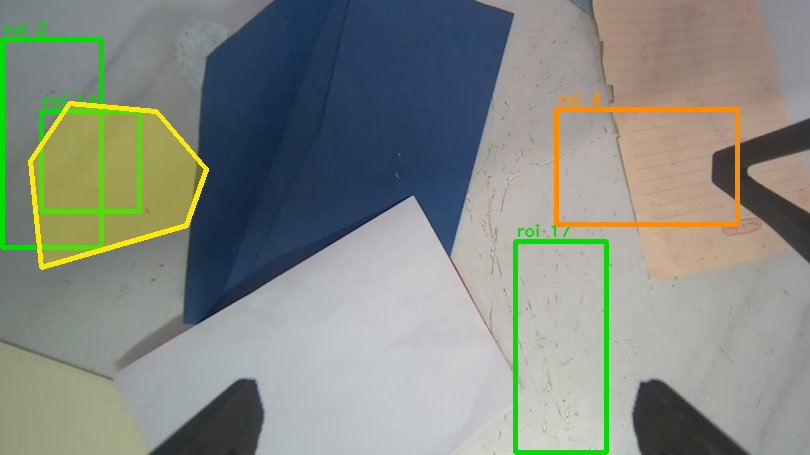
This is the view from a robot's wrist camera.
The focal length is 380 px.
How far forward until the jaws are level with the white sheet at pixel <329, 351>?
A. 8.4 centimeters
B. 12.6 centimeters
A
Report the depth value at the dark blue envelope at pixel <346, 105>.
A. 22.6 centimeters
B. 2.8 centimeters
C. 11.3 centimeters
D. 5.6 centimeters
A
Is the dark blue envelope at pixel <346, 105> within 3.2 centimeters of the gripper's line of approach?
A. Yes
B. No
B
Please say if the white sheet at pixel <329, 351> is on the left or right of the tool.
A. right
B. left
B
